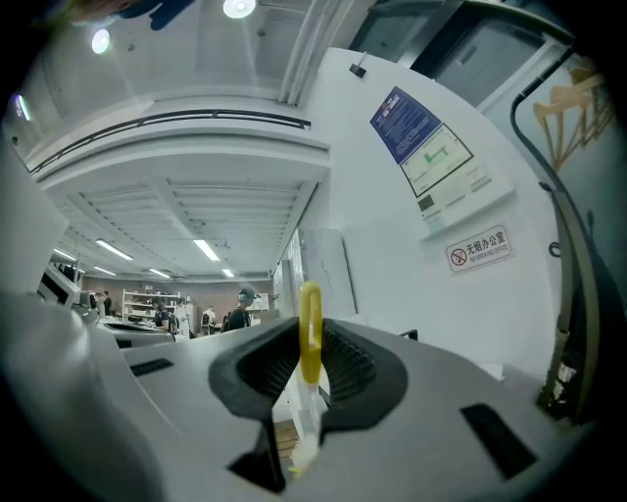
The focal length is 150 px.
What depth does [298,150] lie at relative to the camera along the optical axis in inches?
53.78

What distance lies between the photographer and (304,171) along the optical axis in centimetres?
143.2

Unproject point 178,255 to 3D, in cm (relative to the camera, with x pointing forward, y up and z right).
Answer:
(333.4, -20.9, -383.5)

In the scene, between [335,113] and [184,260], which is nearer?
[335,113]

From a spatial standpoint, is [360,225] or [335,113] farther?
[335,113]

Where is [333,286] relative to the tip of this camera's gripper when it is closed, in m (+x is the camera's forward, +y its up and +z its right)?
(0.903, -0.218, 0.144)

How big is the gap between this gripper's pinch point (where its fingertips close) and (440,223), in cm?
64.4

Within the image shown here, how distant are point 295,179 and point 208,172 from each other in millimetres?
1101

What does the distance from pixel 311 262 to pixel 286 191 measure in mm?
1499

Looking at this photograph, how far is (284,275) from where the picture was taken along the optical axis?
54.63 inches

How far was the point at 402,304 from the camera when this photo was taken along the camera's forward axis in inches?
26.55

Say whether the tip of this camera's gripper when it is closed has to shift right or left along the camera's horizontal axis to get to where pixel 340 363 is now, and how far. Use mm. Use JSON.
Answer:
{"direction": "right", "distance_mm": 23}

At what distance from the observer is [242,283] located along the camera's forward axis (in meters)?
5.684

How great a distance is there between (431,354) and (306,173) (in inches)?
64.95

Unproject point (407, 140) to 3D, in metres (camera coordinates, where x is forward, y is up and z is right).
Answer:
(0.571, 0.538, 0.466)

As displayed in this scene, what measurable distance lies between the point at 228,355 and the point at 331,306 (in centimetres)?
97.8

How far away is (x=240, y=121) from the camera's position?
1123 mm

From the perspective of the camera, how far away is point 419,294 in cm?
58.9

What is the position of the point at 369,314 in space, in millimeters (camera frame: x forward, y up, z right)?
(891, -435, 367)

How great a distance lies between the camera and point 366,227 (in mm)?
957

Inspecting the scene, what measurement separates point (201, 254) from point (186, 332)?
335.1 centimetres

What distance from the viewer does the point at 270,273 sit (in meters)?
5.822

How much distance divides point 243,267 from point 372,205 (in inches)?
205.70

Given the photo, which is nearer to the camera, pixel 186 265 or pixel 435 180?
pixel 435 180

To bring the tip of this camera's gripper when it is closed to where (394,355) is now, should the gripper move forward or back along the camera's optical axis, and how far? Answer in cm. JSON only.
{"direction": "back", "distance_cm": 5.4}

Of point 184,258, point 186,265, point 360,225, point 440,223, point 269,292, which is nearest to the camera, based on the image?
point 440,223

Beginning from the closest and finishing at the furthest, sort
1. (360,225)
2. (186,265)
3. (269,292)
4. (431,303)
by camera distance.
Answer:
(431,303) → (360,225) → (186,265) → (269,292)
